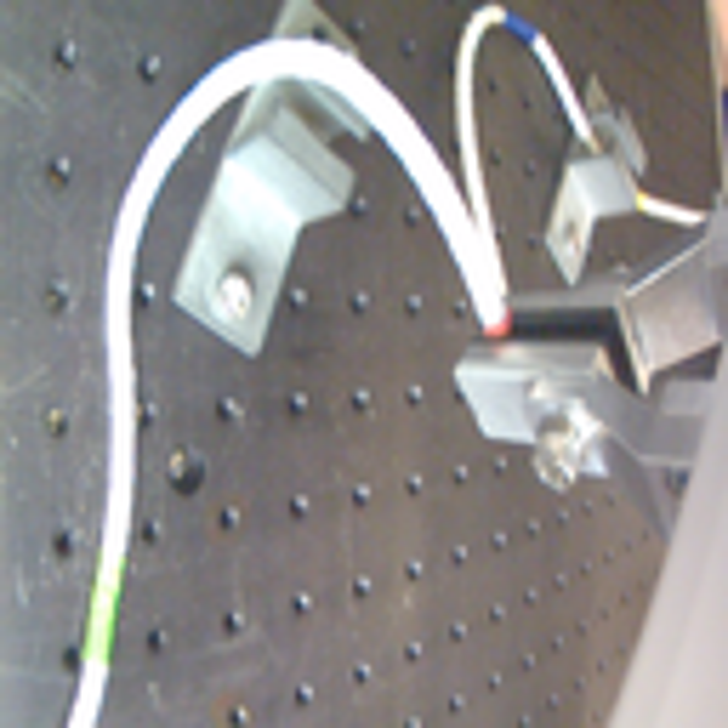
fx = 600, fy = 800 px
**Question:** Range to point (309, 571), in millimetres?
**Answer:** 189 mm.

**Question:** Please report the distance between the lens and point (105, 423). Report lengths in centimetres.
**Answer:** Somewhere near 14.9 cm.

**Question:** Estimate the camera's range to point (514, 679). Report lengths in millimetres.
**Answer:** Roughly 255 mm from the viewpoint.

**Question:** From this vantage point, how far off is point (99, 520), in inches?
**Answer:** I'd estimate 5.8 in.

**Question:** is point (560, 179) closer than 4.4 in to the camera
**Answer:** Nope

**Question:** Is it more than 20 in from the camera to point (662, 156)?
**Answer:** Nope

